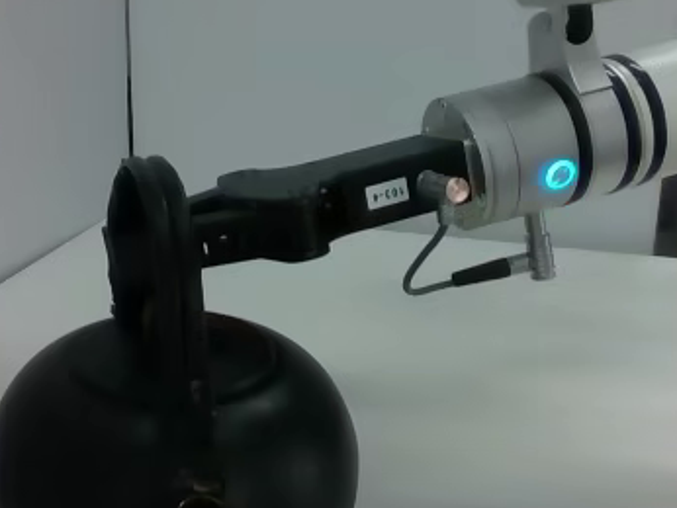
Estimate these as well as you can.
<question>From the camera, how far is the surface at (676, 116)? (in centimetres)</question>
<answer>48.6 cm.</answer>
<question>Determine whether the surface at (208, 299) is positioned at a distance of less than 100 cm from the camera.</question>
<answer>Yes.</answer>
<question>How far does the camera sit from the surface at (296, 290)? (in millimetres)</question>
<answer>784 mm.</answer>
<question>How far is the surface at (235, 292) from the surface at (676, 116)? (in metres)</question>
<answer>0.362 m.</answer>
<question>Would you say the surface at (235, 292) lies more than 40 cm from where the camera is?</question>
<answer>Yes.</answer>
